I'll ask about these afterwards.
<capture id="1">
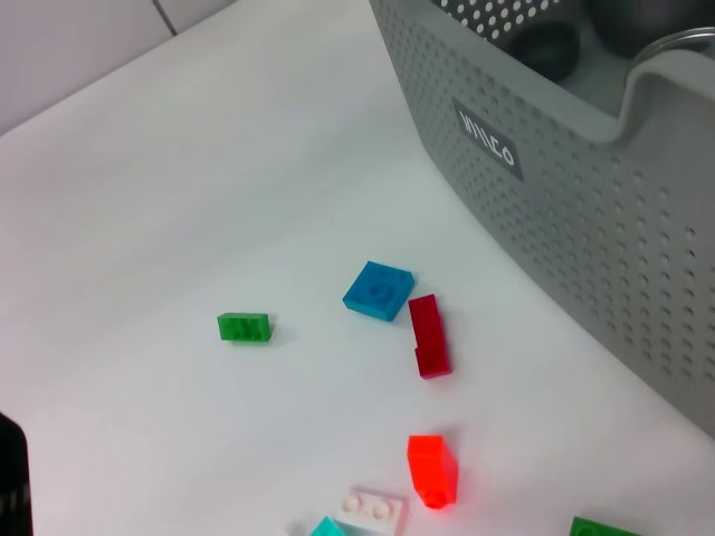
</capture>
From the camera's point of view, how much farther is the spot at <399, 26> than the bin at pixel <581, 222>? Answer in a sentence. Along the optical axis, the spot at <399, 26> is offset behind the bin at pixel <581, 222> by 8.0 cm.
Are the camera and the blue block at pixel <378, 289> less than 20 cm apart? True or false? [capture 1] False
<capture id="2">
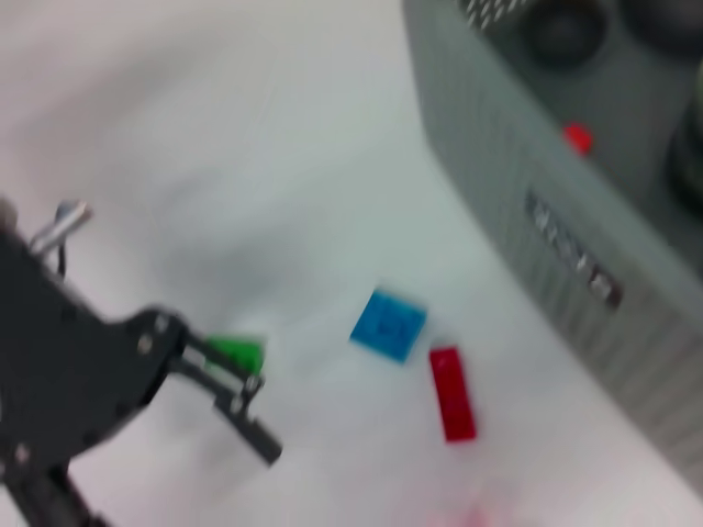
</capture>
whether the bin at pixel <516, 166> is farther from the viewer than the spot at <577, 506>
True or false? False
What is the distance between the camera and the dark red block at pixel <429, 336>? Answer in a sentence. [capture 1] The z-distance from the camera to the dark red block at pixel <429, 336> is 36.7 cm.
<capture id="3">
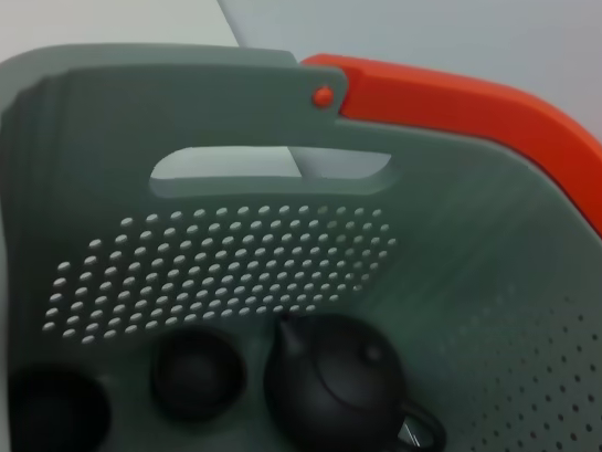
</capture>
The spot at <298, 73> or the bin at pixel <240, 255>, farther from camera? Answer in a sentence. Ranking the spot at <298, 73> and the bin at pixel <240, 255> by depth, the farther comes out as the bin at pixel <240, 255>.
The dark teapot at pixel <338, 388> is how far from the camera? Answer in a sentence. The distance from the camera to the dark teapot at pixel <338, 388> is 32.6 cm.
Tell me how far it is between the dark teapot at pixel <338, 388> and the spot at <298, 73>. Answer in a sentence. Between the dark teapot at pixel <338, 388> and the spot at <298, 73>, the distance is 16.5 cm.
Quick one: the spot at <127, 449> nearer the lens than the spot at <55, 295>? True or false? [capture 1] True
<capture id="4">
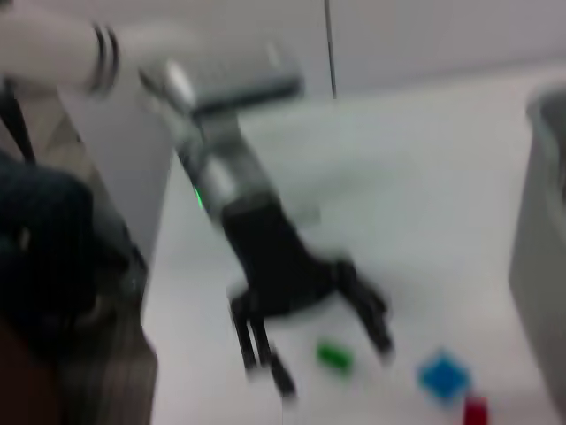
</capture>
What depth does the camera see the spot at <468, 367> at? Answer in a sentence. From the lens, the spot at <468, 367> is about 43.5 cm away.
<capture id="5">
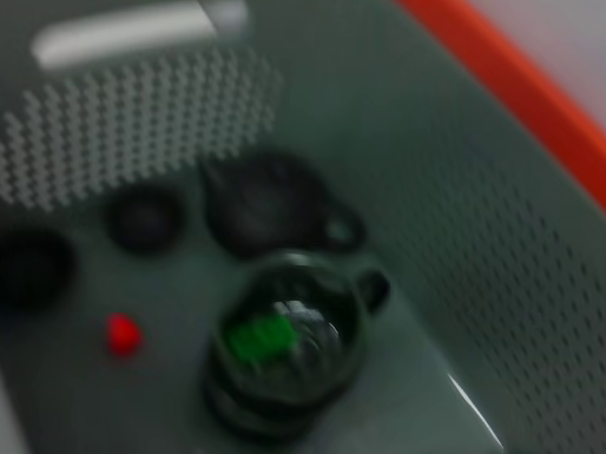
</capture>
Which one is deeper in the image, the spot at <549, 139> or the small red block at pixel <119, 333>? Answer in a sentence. In this photo, of the small red block at pixel <119, 333> and the spot at <549, 139>, the more distant one is the small red block at pixel <119, 333>.
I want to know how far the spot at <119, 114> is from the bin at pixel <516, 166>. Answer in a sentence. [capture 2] Between the spot at <119, 114> and the bin at pixel <516, 166>, the distance is 30.6 cm.
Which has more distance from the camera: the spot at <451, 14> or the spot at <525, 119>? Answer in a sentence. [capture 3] From the camera's viewpoint, the farther of the spot at <525, 119> and the spot at <451, 14> is the spot at <451, 14>.
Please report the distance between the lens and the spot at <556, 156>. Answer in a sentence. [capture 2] The spot at <556, 156> lies at roughly 22.0 cm from the camera.
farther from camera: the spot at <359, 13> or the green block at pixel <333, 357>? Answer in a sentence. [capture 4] In terms of distance to the camera, between the spot at <359, 13> and the green block at pixel <333, 357> the larger belongs to the spot at <359, 13>.
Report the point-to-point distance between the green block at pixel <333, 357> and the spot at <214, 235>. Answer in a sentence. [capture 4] A straight line from the green block at pixel <333, 357> to the spot at <214, 235> would be 21.5 cm long.
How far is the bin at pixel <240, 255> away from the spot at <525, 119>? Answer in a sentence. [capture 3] Going straight from the bin at pixel <240, 255> to the spot at <525, 119> covers 14.5 cm.
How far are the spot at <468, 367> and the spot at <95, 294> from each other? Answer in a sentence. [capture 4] The distance from the spot at <468, 367> to the spot at <95, 294> is 124.2 cm.
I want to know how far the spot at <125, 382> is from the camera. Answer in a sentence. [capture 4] From where the picture was taken, the spot at <125, 382> is about 133.7 cm away.
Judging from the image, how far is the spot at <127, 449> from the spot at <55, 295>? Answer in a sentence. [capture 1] The actual distance between the spot at <127, 449> and the spot at <55, 295> is close to 17.7 cm.
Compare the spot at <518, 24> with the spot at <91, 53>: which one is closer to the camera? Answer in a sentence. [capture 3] From the camera's viewpoint, the closer of the spot at <518, 24> and the spot at <91, 53> is the spot at <91, 53>.
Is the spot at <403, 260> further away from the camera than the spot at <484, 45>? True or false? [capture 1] True
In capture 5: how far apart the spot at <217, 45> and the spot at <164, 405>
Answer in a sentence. The direct distance between the spot at <217, 45> and the spot at <164, 405> works out to 19.8 cm.
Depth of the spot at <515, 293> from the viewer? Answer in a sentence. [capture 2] The range from the camera to the spot at <515, 293> is 36.5 cm.
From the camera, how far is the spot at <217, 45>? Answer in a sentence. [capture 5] Measured from the camera, the spot at <217, 45> is 39.0 cm away.
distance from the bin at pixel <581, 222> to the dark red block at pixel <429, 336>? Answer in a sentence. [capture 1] From the bin at pixel <581, 222> to the dark red block at pixel <429, 336> it is 12.6 cm.
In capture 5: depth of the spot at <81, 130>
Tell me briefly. The camera depth at the spot at <81, 130> is 38.4 cm.
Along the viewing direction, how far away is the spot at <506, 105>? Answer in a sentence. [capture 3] Relative to the camera, the spot at <506, 105> sits at a depth of 29.5 cm.
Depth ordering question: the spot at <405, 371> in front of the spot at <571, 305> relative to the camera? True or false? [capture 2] False
